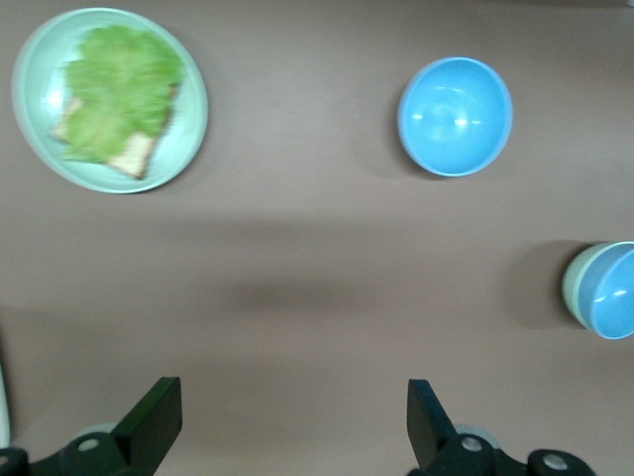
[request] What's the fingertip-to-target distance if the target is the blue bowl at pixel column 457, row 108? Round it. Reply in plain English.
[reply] Straight-line range from the fingertips to the blue bowl at pixel column 457, row 108: 44 cm.
